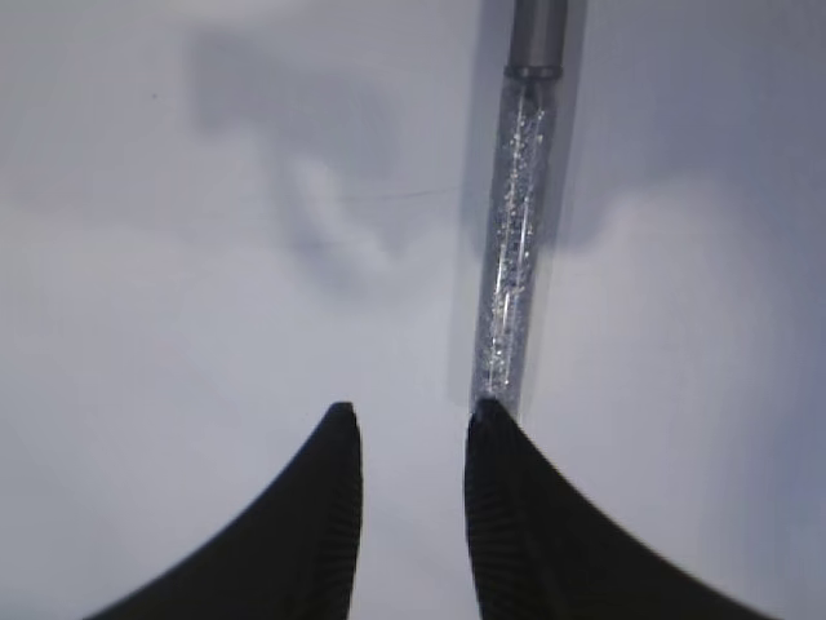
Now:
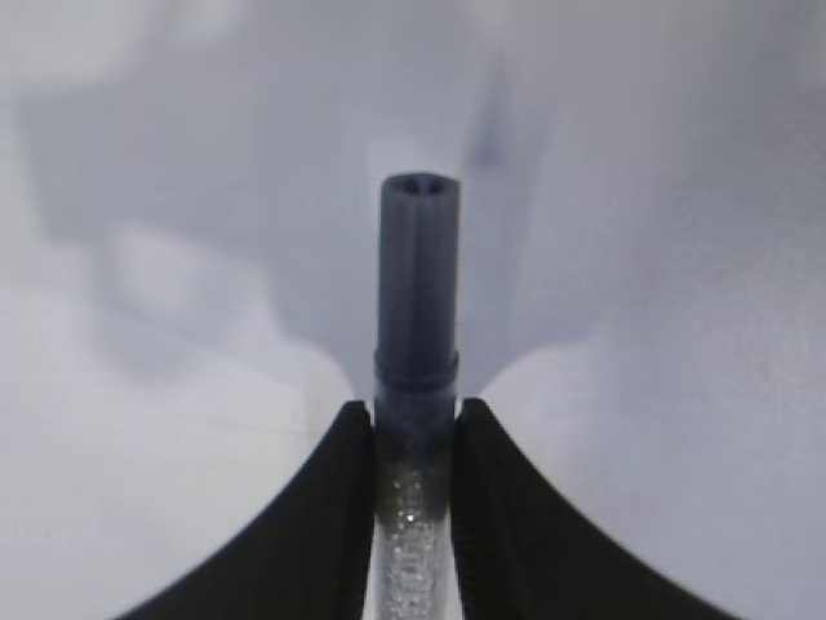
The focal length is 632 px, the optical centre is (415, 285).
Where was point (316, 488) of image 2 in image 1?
on the gripper
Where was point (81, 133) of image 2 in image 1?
out of view
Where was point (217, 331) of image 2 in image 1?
[326, 112]
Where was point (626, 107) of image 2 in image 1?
out of view
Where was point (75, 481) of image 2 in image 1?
[248, 273]
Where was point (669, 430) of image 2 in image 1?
[714, 117]
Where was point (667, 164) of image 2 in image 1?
out of view
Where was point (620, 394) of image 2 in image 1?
[658, 91]
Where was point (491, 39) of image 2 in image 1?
out of view
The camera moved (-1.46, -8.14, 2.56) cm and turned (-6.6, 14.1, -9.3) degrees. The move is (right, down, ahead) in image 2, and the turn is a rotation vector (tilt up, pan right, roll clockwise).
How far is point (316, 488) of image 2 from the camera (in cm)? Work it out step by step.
Match in image 1: it moves with the camera, so can't triangulate
Depth by eye ≈ 8.6 cm
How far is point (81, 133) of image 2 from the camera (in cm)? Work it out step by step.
Match in image 1: out of view, so can't triangulate
Depth by eye ≈ 11.3 cm
